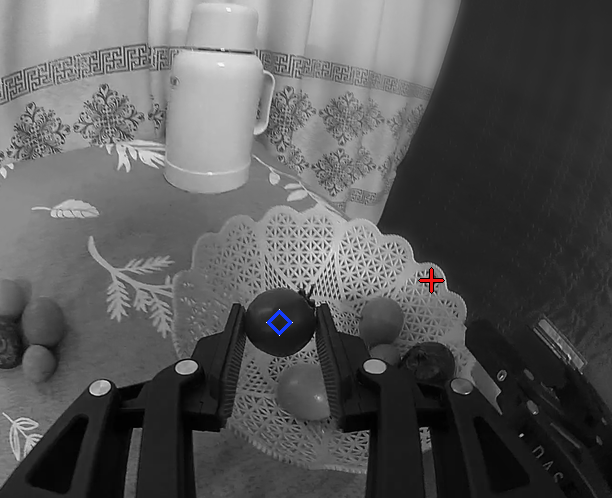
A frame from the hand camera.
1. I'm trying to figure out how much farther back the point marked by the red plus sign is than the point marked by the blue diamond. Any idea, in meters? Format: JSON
{"result_m": 0.128}
